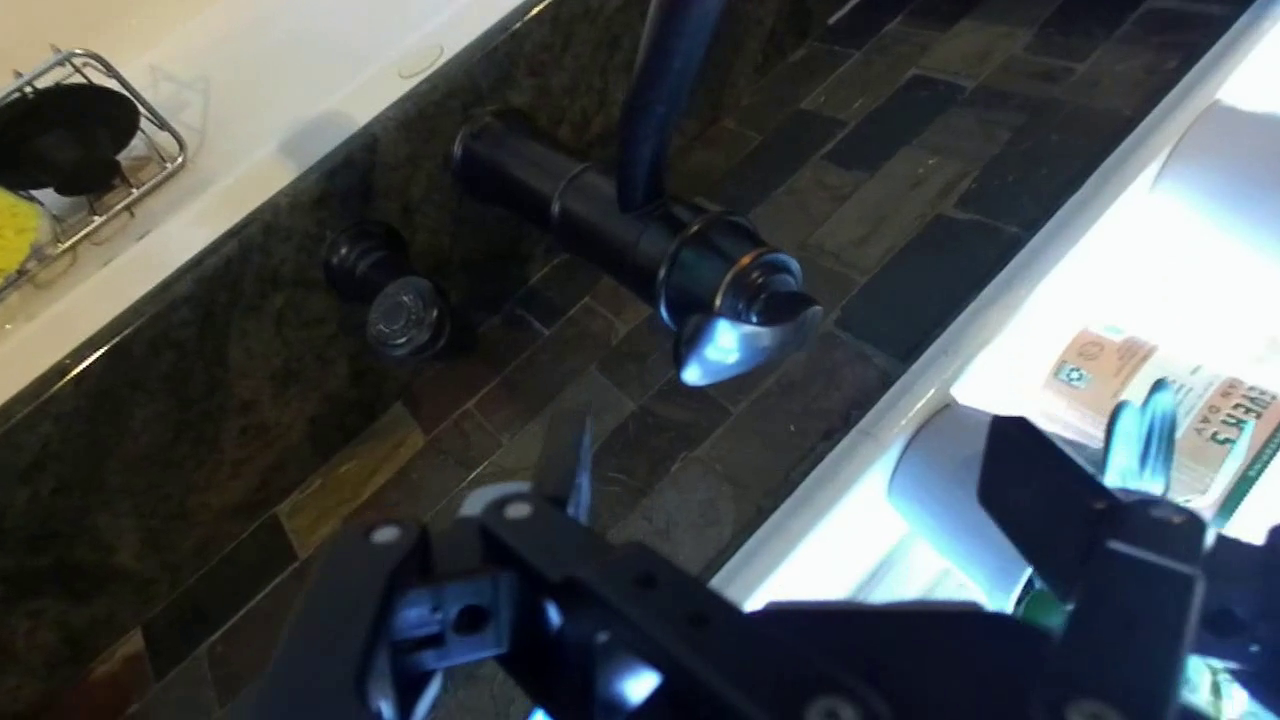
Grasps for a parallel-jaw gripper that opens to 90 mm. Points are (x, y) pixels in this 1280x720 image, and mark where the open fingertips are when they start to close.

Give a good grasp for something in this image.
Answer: [[355, 359], [475, 295]]

